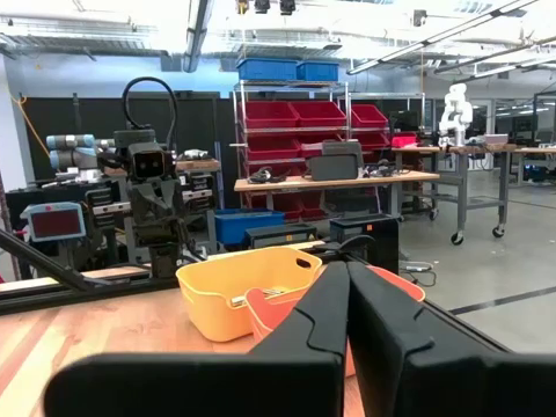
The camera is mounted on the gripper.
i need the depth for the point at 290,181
I'd estimate 125.9 inches.
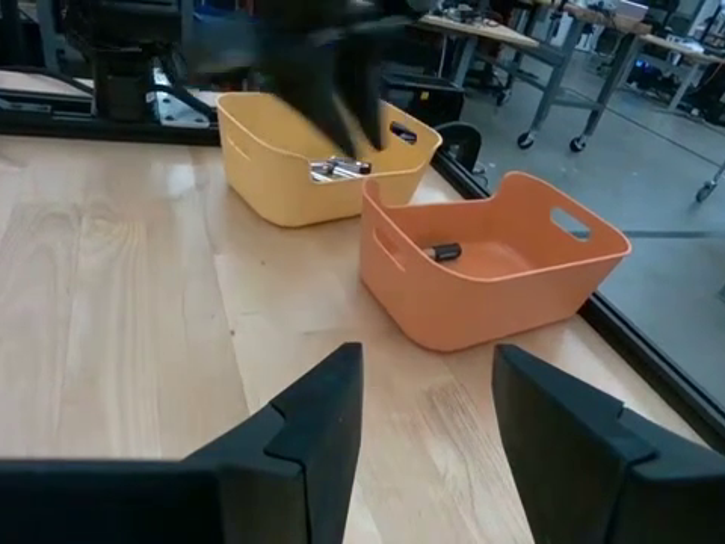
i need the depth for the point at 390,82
I'd estimate 92.5 inches.
